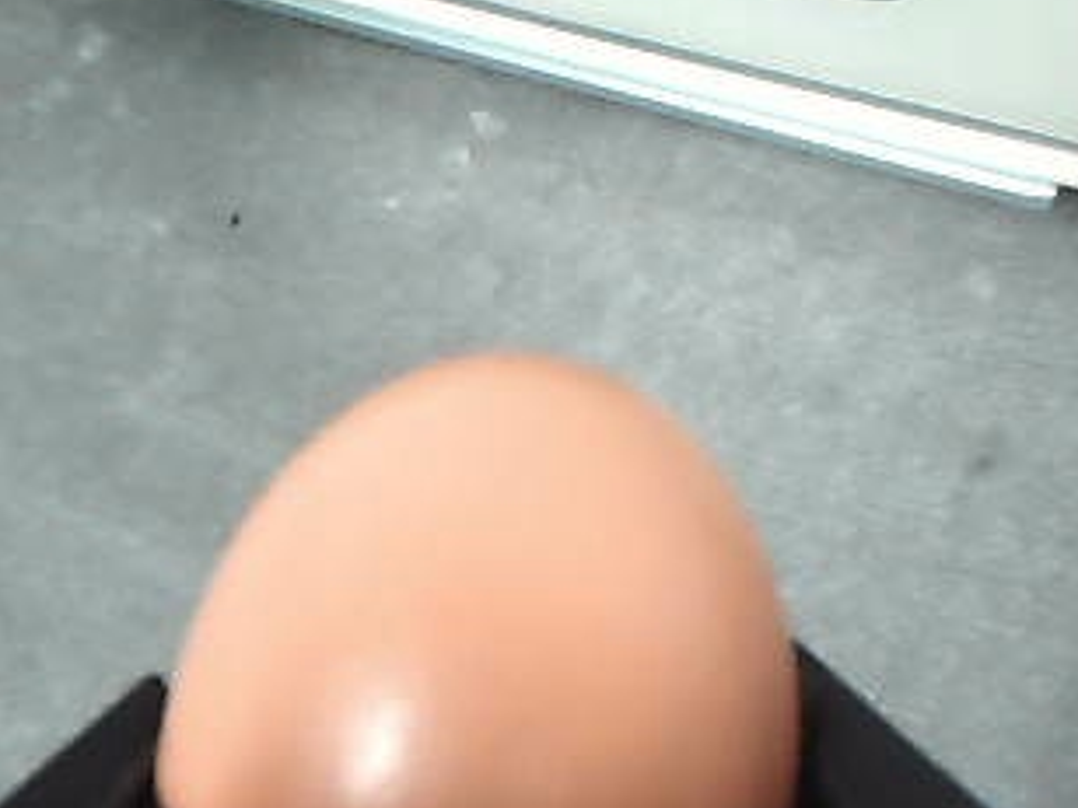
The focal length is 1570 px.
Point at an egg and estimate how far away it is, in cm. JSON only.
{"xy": [481, 736], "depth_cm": 8.7}
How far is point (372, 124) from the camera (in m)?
0.41
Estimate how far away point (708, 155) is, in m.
0.37
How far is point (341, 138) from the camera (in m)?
0.41
